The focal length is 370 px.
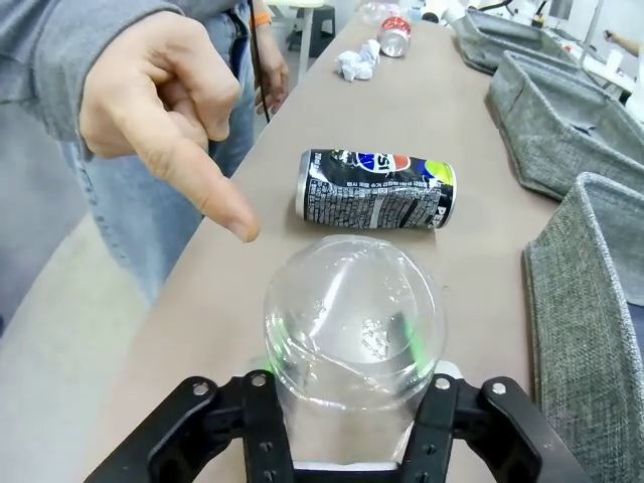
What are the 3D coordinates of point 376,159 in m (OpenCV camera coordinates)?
(0.036, -0.062, 0.254)

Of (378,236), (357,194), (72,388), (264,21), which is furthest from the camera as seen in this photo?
(72,388)

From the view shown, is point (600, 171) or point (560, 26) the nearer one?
point (600, 171)

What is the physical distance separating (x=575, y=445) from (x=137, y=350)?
246 millimetres

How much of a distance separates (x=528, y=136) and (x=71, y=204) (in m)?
1.527

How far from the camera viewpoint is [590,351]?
0.494 ft

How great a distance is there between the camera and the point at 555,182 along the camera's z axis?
314 millimetres

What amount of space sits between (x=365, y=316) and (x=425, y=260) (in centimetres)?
15.6

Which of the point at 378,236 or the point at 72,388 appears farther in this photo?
the point at 72,388

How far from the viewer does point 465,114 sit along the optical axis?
43.2 centimetres

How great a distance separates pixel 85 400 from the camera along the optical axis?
86.9 cm

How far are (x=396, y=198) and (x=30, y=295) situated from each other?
145.3 centimetres

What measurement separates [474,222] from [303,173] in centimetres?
15.1

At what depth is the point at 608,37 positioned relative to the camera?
2113 millimetres

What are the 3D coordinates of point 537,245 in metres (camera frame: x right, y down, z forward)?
(0.162, -0.001, 0.248)

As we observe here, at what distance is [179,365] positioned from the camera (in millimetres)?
187

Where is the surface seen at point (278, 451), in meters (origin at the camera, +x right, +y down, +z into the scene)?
(-0.012, 0.051, 0.080)

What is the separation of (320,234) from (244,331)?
0.093m

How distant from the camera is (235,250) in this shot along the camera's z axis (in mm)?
246

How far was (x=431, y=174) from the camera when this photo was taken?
248 mm

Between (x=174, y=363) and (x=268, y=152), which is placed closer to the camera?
(x=174, y=363)

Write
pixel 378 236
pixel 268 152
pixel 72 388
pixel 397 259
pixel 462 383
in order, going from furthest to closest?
pixel 72 388
pixel 268 152
pixel 378 236
pixel 397 259
pixel 462 383

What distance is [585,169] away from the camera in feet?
0.958
